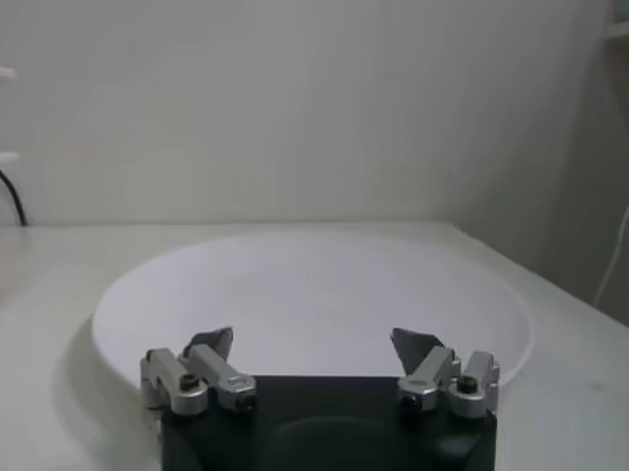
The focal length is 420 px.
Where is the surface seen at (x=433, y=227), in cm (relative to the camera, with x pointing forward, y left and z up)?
(65.7, -18.3, 1.3)

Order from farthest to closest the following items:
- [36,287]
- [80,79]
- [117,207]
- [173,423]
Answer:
[117,207]
[80,79]
[36,287]
[173,423]

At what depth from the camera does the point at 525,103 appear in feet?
2.157

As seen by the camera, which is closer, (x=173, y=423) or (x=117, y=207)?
(x=173, y=423)

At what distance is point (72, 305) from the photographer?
0.361m

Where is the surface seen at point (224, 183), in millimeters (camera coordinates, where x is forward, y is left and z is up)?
(627, 136, 78)

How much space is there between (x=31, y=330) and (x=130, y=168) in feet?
1.106

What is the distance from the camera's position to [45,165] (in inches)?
22.89

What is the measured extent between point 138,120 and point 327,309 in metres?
0.407

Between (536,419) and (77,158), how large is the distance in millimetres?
618

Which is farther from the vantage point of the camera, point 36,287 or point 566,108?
point 566,108

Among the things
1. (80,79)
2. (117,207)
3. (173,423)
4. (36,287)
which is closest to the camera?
(173,423)

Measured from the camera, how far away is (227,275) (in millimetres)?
413

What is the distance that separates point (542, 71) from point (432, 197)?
0.245m

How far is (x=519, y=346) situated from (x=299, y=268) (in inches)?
9.27

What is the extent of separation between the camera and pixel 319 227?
0.641m

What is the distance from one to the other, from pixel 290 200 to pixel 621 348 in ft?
1.467

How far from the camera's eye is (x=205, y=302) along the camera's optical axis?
1.189 ft

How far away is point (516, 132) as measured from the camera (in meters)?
0.671

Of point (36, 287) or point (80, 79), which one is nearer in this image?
point (36, 287)

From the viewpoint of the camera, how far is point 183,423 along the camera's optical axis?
0.435 feet

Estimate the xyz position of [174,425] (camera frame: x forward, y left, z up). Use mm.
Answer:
(131, 45, -61)

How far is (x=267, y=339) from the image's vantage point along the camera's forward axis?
31.2cm
